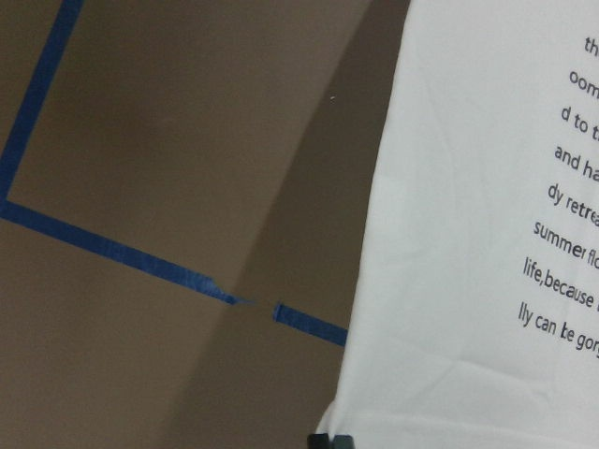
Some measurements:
The distance from the camera to the point at column 209, row 310 is 239 millimetres.
Between the point at column 436, row 314 and the point at column 209, row 310, the distance is 119 millimetres.
The scene depth at the point at column 81, row 317 is 231 millimetres.
